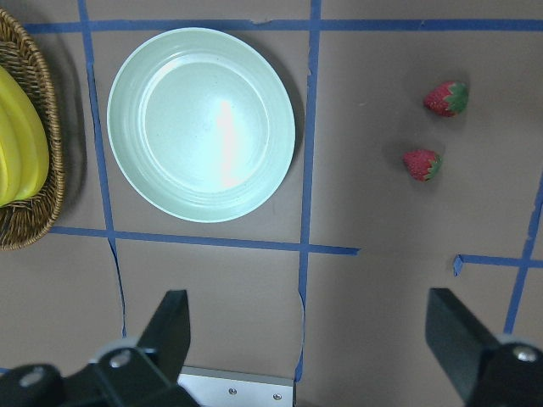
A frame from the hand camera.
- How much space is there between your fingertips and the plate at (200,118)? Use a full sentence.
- The distance from the fingertips to the plate at (200,118) is 30.0 cm.
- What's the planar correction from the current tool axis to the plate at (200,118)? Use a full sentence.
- The alignment correction needed for the plate at (200,118) in the gripper's own frame is 9.9 cm to the left and 7.1 cm up.
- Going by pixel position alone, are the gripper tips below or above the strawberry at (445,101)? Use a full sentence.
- The gripper tips appear below the strawberry at (445,101) in the 2D image.
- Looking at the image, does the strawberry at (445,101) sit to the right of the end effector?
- Yes
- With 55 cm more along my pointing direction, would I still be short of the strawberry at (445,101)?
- No
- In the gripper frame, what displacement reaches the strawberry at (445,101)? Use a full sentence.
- In the gripper's own frame, the offset from the fingertips to the strawberry at (445,101) is 13.5 cm to the right, 8.6 cm up and 22.3 cm forward.
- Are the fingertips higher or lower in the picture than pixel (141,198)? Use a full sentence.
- The fingertips are lower in the picture.
